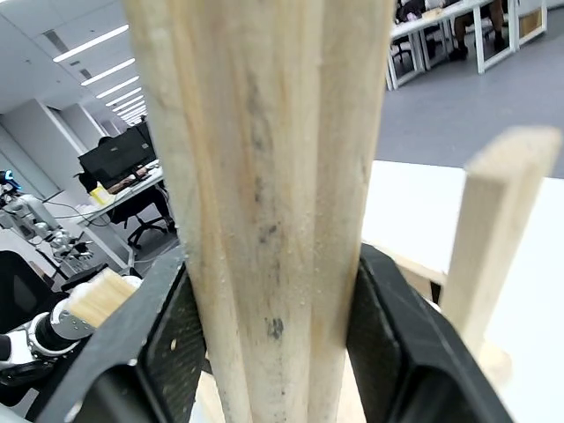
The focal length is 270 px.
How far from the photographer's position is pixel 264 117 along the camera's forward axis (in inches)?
2.22

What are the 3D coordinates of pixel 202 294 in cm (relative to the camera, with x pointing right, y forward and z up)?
(-2.0, 6.9, -1.7)

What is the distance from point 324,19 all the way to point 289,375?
8.8 centimetres

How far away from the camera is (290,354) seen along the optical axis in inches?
3.00

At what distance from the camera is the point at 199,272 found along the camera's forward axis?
6.6 centimetres

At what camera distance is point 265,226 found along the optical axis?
6.0 centimetres

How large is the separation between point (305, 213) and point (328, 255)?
1.2cm

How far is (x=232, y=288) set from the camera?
6.7 cm

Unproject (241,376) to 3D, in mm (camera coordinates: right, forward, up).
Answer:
(-11, 82, -45)

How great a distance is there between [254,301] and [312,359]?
0.028 m

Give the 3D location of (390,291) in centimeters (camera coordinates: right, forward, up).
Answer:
(2.5, 6.1, -1.4)

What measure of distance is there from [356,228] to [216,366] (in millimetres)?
61

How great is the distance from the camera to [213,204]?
0.197ft

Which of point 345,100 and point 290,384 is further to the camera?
point 290,384

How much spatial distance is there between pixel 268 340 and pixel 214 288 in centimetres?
2.1

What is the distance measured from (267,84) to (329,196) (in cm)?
2.6

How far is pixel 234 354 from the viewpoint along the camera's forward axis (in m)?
0.078

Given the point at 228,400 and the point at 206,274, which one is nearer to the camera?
the point at 206,274

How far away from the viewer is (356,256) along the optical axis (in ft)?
0.224

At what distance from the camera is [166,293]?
0.061m

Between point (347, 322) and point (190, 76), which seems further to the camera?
point (347, 322)
